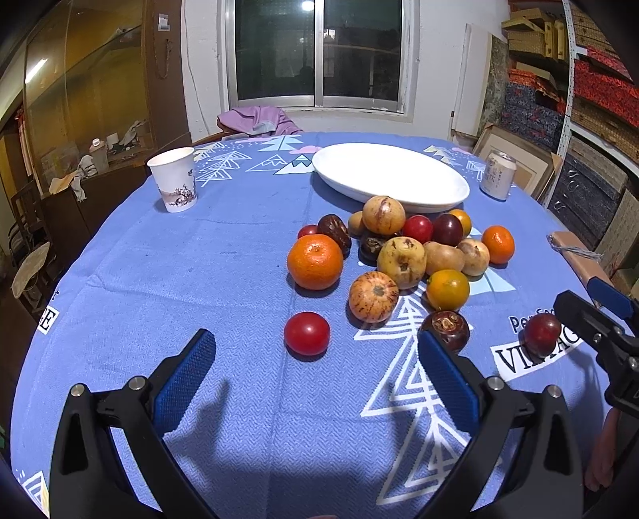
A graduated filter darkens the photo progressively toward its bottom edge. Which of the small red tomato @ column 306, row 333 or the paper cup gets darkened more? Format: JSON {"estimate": "the small red tomato"}
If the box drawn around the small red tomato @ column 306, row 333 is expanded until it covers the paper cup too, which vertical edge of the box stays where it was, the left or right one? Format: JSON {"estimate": "right"}
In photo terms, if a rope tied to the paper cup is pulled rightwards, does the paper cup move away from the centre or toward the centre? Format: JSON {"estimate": "toward the centre"}
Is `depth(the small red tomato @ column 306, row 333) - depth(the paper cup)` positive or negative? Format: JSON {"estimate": "negative"}
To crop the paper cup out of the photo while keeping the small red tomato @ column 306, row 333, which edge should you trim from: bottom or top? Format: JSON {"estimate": "top"}
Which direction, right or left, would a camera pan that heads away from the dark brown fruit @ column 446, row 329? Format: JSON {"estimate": "left"}
